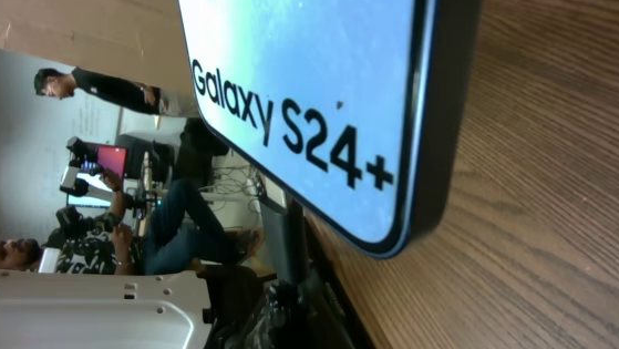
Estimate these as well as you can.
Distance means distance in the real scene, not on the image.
distance between the spot at (x=596, y=224) and the spot at (x=576, y=27) = 13.1 centimeters.
distance between the spot at (x=103, y=190) and the spot at (x=84, y=103) = 174.6 centimeters.
distance between the spot at (x=494, y=13) and the spot at (x=499, y=55) = 3.9 centimeters.
